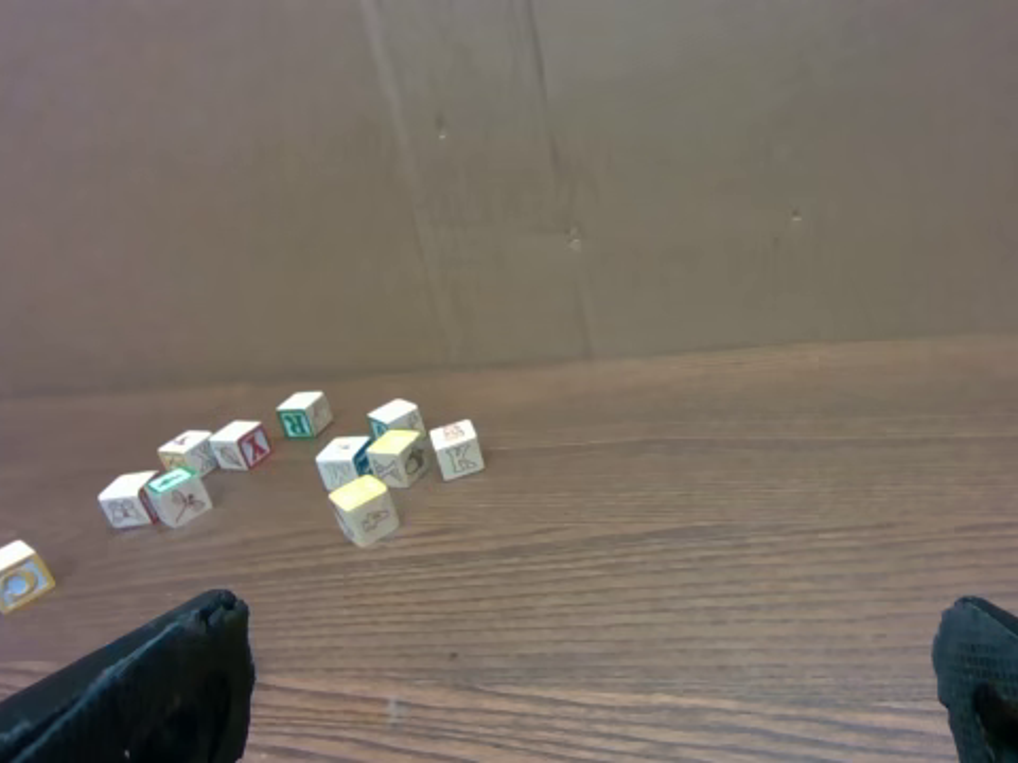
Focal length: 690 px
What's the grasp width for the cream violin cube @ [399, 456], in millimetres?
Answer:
Maybe 42 millimetres.
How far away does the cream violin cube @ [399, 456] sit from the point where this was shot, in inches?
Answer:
Estimated at 19.2 inches.
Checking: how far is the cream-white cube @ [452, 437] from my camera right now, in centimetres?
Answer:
Close to 49.4 centimetres.
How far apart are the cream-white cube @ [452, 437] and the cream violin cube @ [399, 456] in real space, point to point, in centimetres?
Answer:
They're about 3.9 centimetres apart.
